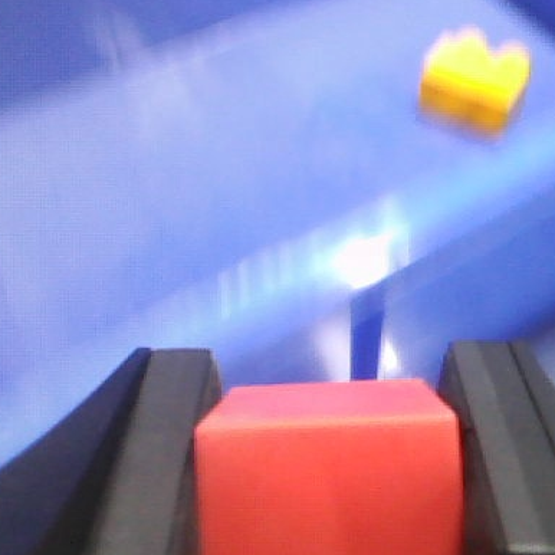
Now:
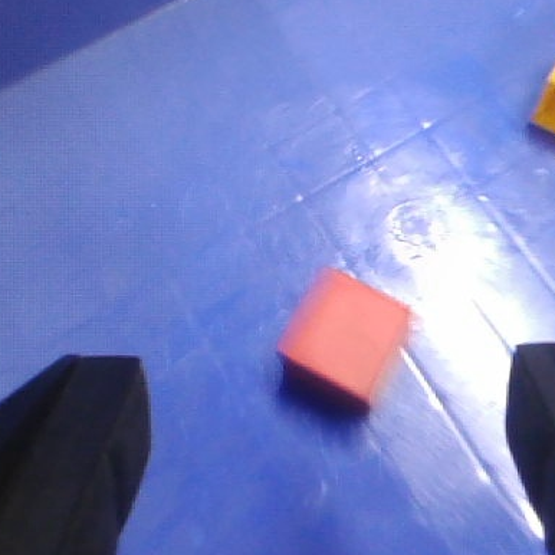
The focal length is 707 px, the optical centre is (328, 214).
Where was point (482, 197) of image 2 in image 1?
[389, 129]
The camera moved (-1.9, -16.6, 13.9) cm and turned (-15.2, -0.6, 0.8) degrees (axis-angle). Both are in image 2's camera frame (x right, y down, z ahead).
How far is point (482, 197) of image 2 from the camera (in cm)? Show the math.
In image 1: (389, 129)
Lens distortion: small
Without the rotation = (389, 129) rotated by (15.2, 0.6, -0.8) degrees = (398, -74)
Disparity in y = -74 - 197 = -271 px
Pixels from centre = -74 - 214 = -288 px
Depth = (focal length · move down - pixels from centre · move ahead) / disparity = (707 · (-16.6) - (-288) · 13.9) / (-271) = (-11736.2 - (-4003.2)) / (-271) = -7733 / (-271) = 28.5 cm
